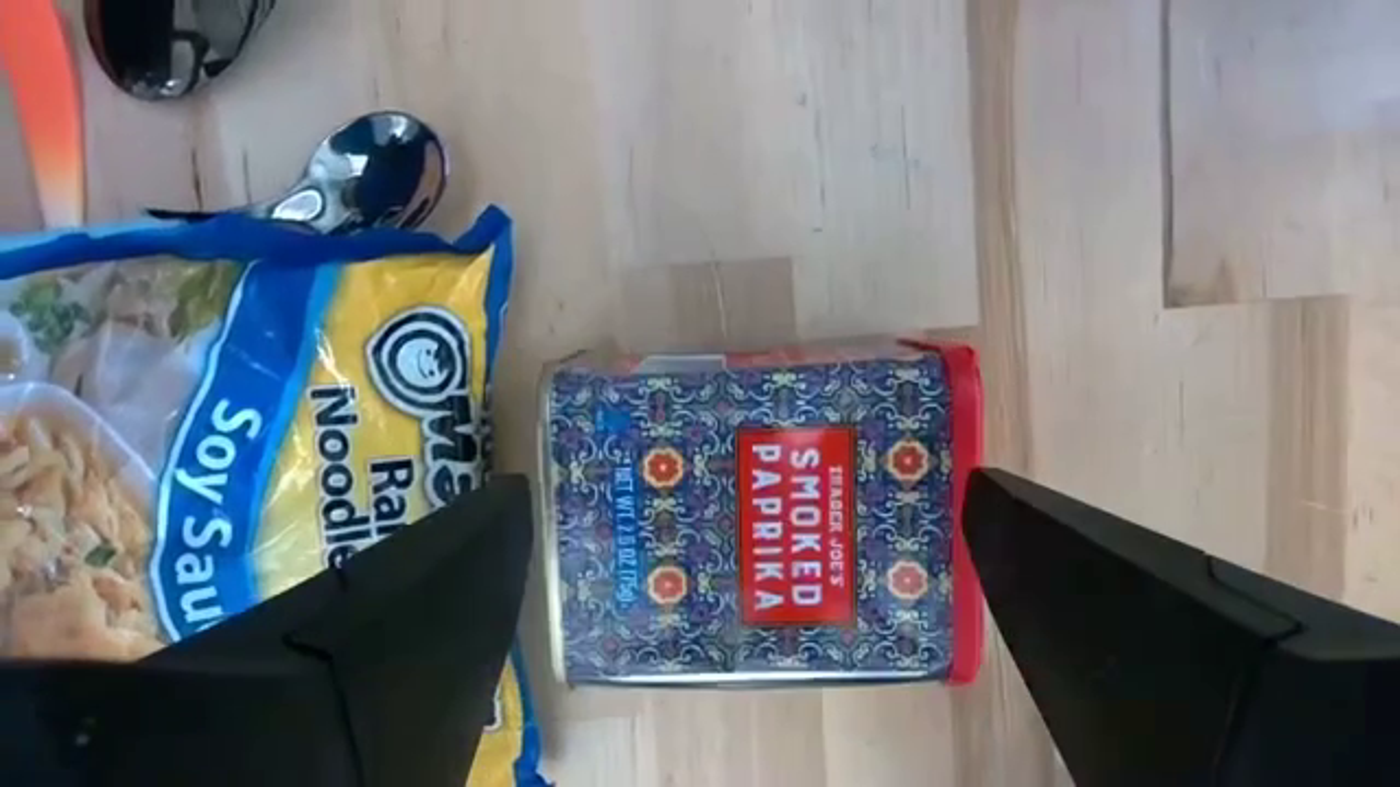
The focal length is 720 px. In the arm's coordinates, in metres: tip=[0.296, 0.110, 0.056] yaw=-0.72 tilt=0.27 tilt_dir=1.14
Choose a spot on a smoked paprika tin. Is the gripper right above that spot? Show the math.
Smoked paprika tin: pixel (753, 519)
Spot straight below the gripper: (764, 489)
Error right in the picture ~ -0.002 m
Error up in the picture ~ -0.006 m
Picture right, in the arm's axes = (cos(yaw), sin(yaw)) = (cos(-0.72), sin(-0.72)) = (0.752, -0.659)
Picture up, in the arm's axes = (-sin(yaw), cos(yaw)) = (0.659, 0.752)
Move = error right * picture right + error up * picture up = -0.002 * (0.752, -0.659) + (-0.006) * (0.659, 0.752) = (-0.005, -0.003) m
New position = tip + move = (0.296, 0.110) + (-0.005, -0.003) = (0.291, 0.107) m
Length of the move = sqrt((-0.005)**2 + (-0.003)**2) = 0.006 m
Lined up (within 0.02 m)? 0.006 < 0.02, so yes
